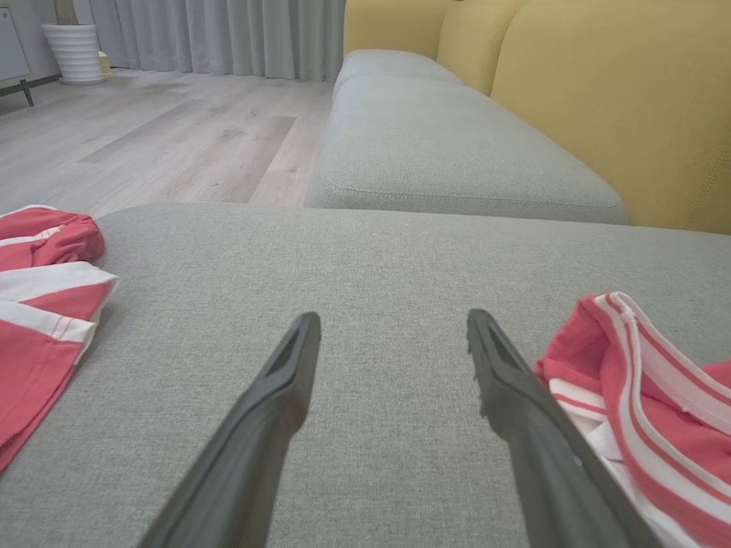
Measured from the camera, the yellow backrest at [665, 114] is 0.603 m away.
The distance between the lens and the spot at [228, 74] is 3.402 m.
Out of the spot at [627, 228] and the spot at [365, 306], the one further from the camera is the spot at [627, 228].
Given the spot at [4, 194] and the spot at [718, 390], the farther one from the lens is the spot at [4, 194].
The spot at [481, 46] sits 1.578 m from the camera.
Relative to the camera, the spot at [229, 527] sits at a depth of 0.053 m.
